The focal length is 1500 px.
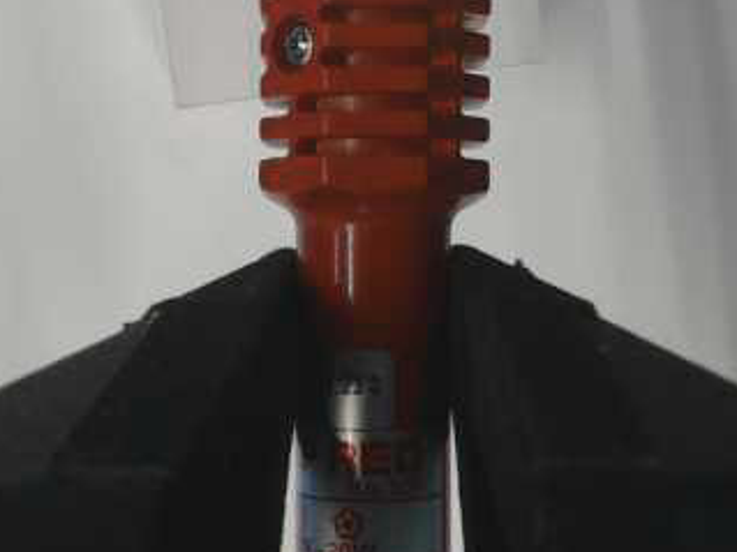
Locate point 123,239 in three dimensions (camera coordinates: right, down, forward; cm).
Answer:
(-4.0, -0.6, 24.8)

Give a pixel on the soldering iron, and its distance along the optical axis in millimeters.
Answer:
(373,178), 152 millimeters

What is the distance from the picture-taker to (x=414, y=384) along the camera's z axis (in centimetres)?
15.5

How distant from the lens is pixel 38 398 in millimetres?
103

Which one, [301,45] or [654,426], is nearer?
[654,426]

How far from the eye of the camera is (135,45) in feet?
0.787

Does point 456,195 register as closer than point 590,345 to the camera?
No

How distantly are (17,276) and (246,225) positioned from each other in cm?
3.9

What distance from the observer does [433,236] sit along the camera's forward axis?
0.511 feet

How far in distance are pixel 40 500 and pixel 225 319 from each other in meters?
0.041

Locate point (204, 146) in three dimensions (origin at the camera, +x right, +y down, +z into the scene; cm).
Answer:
(-2.7, -2.1, 24.5)

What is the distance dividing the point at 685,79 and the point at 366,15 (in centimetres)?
10.7

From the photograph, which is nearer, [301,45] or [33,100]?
[301,45]

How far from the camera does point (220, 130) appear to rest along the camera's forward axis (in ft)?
0.801

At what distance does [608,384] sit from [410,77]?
57 millimetres

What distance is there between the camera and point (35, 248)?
0.814 feet

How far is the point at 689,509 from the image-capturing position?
82 millimetres

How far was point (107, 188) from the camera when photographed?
24.6cm
